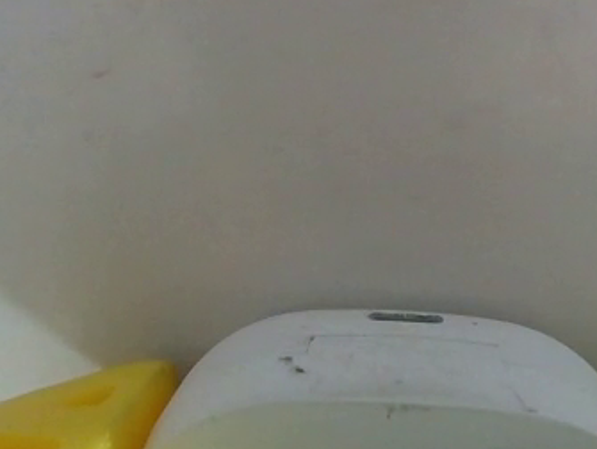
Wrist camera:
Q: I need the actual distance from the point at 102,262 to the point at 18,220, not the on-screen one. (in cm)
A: 1.1 cm.
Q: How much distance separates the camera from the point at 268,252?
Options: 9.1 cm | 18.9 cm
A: 9.1 cm
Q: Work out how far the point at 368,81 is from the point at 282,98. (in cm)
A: 1.0 cm.
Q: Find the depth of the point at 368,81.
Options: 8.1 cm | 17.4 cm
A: 8.1 cm
